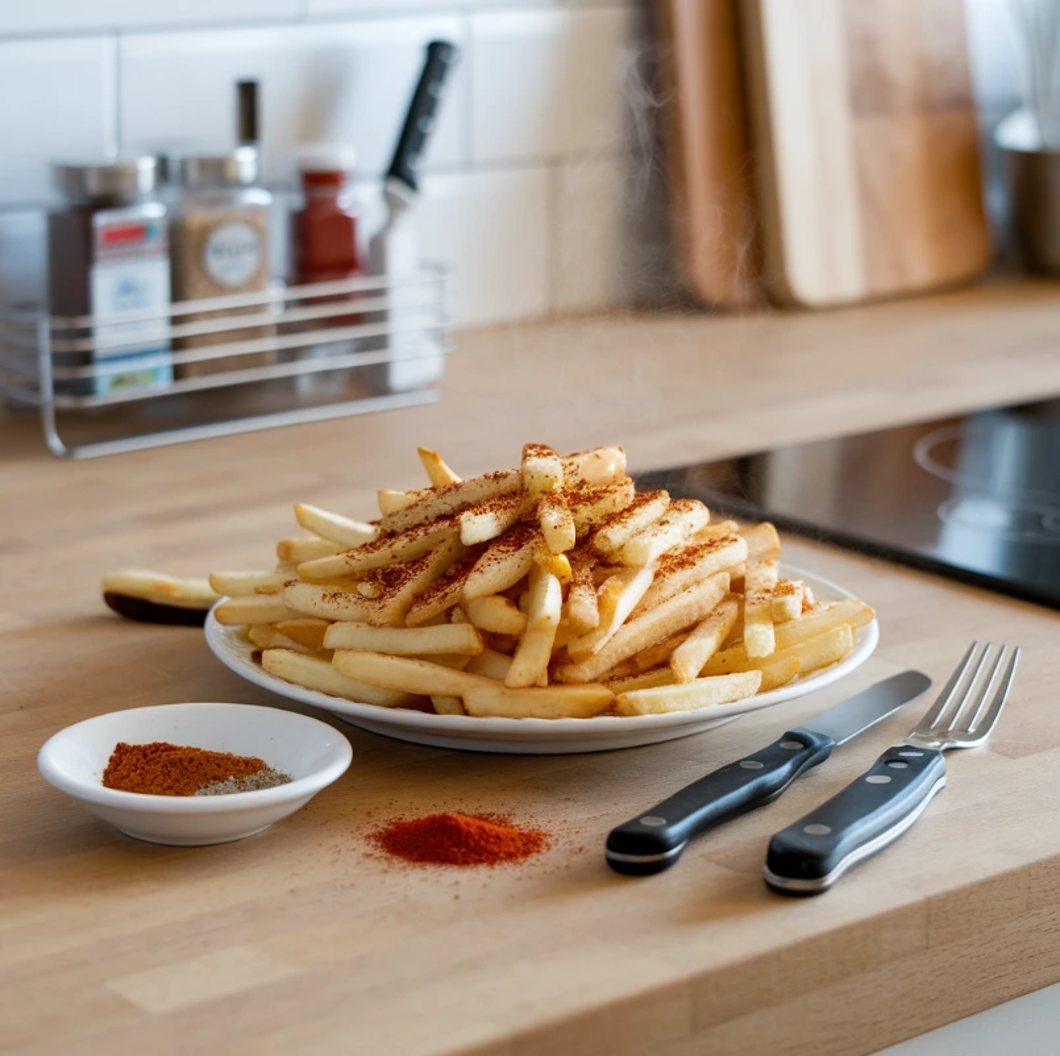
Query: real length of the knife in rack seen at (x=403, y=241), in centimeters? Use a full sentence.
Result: The real-world length of the knife in rack seen at (x=403, y=241) comes to approximately 22.3 cm.
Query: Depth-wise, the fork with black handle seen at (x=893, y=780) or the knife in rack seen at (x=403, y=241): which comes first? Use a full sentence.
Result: In the comparison between the fork with black handle seen at (x=893, y=780) and the knife in rack seen at (x=403, y=241), the closer to the camera is the fork with black handle.
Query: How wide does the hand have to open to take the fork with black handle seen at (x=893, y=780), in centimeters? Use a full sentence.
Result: Side to side, the width of the fork with black handle seen at (x=893, y=780) is about 2.4 cm.
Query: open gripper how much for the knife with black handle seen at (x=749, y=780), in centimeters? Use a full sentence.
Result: In reality, the knife with black handle seen at (x=749, y=780) is 1.8 cm wide.
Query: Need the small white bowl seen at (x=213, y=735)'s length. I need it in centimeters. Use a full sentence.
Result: Measured end to end, the small white bowl seen at (x=213, y=735) is approximately 10.9 cm.
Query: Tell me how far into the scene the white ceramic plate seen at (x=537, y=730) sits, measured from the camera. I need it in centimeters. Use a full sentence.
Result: By my estimate, the white ceramic plate seen at (x=537, y=730) is 94.3 cm from the camera.
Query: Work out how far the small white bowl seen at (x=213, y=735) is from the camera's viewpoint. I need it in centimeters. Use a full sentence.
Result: In this image, the depth of the small white bowl seen at (x=213, y=735) is roughly 96.2 cm.
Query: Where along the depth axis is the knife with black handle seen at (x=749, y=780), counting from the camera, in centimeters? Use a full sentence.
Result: Relative to the camera, the knife with black handle seen at (x=749, y=780) sits at a depth of 92.8 cm.
